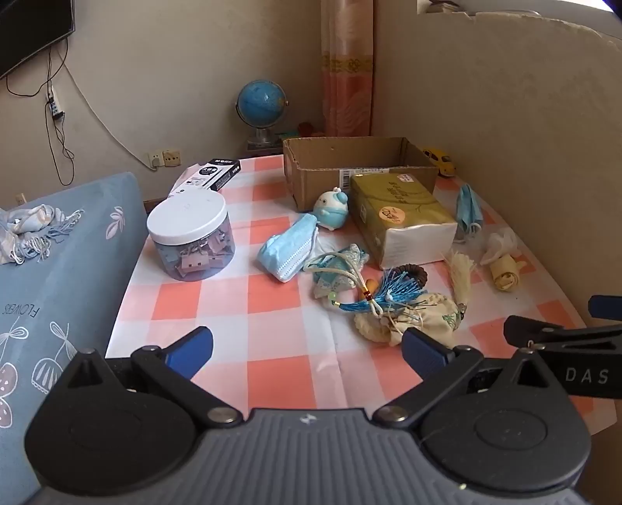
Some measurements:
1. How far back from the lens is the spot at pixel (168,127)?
1.175 meters.
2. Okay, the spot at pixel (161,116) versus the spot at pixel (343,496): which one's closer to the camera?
The spot at pixel (343,496).
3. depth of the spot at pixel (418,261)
0.329 meters.
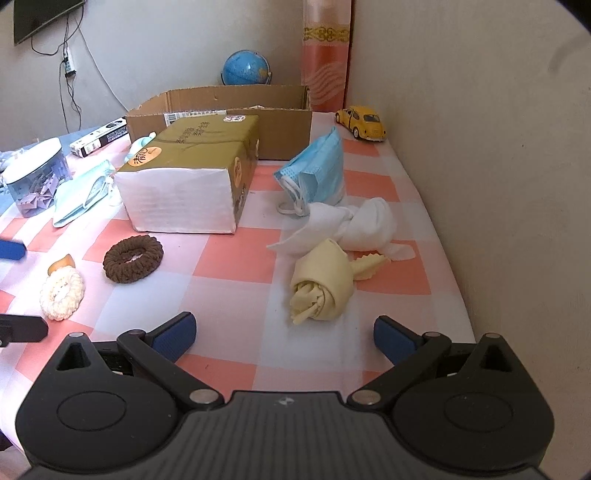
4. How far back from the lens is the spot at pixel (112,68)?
0.986 meters.
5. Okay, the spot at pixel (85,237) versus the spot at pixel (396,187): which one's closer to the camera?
The spot at pixel (85,237).
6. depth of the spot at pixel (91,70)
0.965 meters.
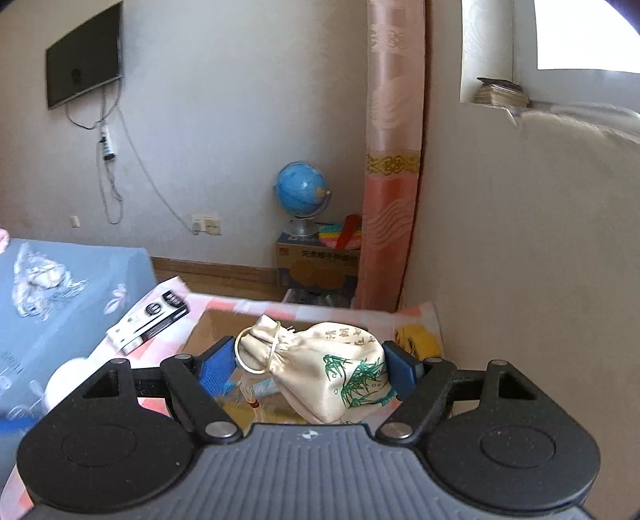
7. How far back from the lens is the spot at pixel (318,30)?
0.850 meters.
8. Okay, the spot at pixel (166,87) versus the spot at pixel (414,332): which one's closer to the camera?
The spot at pixel (414,332).
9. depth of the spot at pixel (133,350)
0.428 meters.
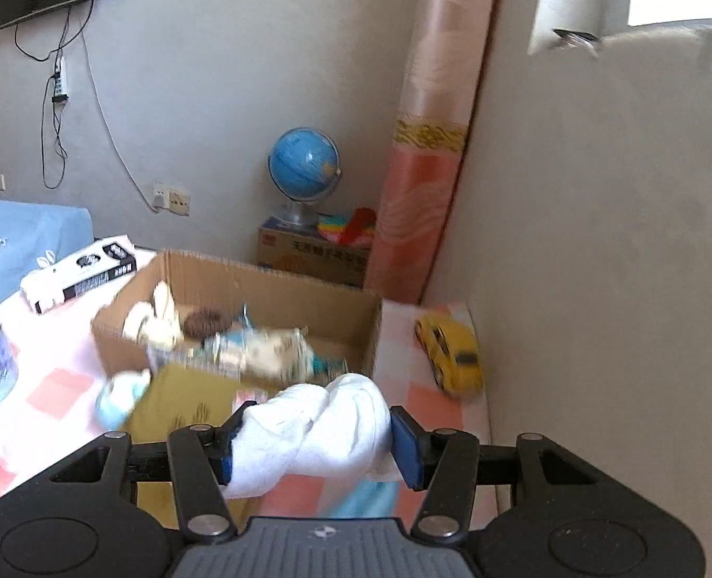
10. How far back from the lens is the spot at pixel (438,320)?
0.424 meters.
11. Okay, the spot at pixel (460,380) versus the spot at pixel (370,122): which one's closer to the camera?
The spot at pixel (460,380).
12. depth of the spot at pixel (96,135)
1.189 meters.
